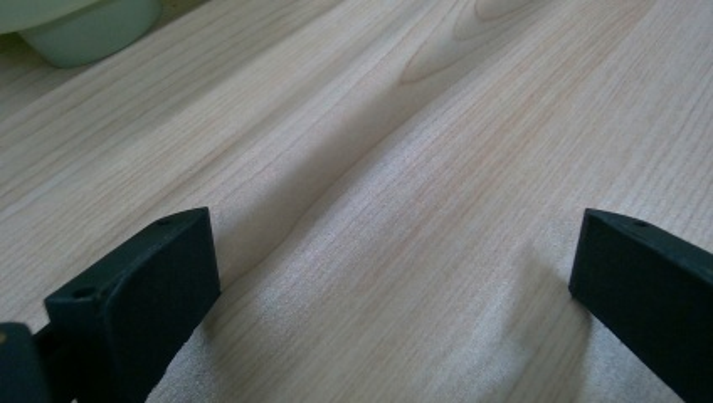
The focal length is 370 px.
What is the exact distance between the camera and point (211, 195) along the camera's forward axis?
0.10 meters

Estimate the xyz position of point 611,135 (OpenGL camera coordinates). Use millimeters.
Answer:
(81, 21, -114)

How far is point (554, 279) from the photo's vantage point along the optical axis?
9.4 centimetres

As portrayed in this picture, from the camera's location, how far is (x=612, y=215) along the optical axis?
7.6 centimetres

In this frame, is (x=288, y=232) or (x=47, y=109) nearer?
(x=288, y=232)

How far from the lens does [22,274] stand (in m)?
0.10

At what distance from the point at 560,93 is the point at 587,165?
0.095 feet

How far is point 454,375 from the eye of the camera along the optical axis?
0.08m

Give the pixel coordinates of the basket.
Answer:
(89, 32)

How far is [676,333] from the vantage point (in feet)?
0.20

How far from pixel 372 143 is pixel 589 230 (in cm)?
6.2

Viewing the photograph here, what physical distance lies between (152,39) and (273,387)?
0.422 ft

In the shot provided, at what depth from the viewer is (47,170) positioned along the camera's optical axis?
10.9 centimetres

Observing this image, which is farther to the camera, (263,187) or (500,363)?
(263,187)

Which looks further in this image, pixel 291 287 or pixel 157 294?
pixel 291 287

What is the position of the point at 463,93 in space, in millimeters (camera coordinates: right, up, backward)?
(37, 36, -122)

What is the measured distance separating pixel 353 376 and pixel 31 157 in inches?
4.59

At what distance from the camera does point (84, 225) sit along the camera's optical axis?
101mm
